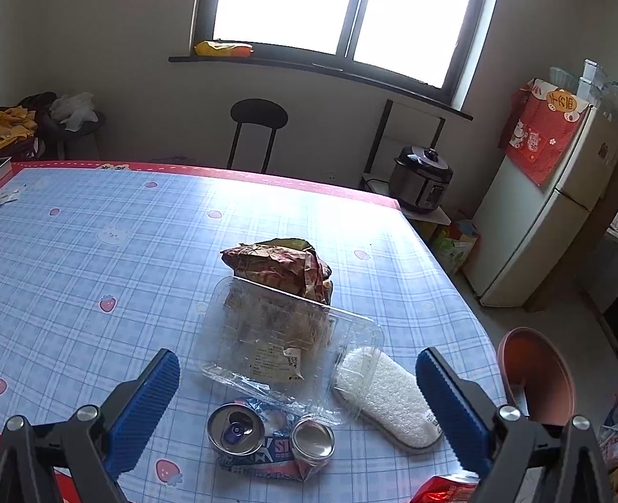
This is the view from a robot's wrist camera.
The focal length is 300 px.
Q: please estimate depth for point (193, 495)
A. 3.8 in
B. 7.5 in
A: B.
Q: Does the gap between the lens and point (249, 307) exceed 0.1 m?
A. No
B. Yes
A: B.
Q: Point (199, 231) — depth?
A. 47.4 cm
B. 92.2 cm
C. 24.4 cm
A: A.
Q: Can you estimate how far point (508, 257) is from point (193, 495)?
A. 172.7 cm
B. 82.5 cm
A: A.
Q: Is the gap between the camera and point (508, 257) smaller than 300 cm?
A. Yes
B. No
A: A.
